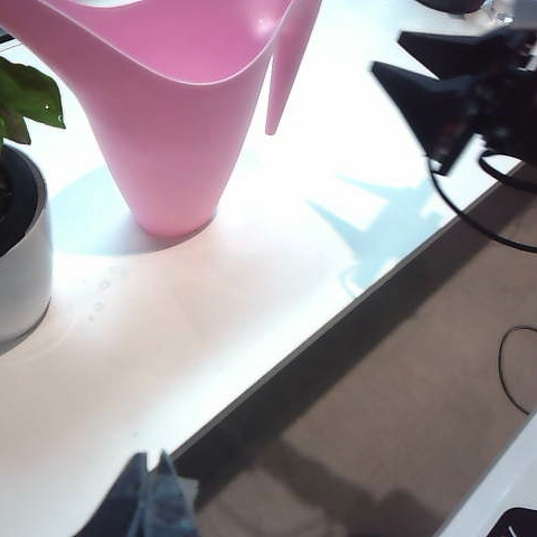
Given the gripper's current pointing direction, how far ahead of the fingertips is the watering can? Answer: Around 28.1 centimeters
